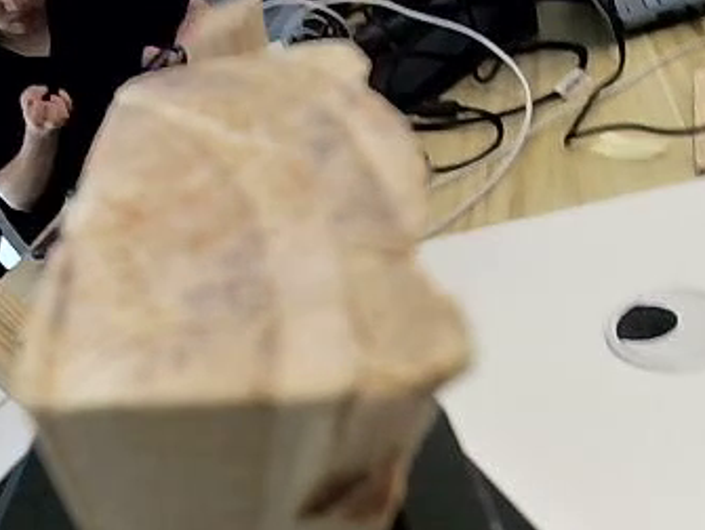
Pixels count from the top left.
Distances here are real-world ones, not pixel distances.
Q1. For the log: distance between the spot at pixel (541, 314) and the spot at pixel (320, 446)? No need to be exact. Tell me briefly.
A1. Approximately 0.35 m.

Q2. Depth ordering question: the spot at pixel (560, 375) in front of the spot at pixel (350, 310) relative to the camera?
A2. No

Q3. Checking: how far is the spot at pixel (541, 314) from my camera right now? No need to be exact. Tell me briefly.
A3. Around 0.38 m.

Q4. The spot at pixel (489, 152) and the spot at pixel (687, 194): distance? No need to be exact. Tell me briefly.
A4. About 0.17 m apart.

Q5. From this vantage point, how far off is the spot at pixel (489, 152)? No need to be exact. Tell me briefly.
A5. About 0.56 m.

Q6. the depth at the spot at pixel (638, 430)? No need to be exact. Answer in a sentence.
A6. The camera is 0.31 m from the spot at pixel (638, 430).

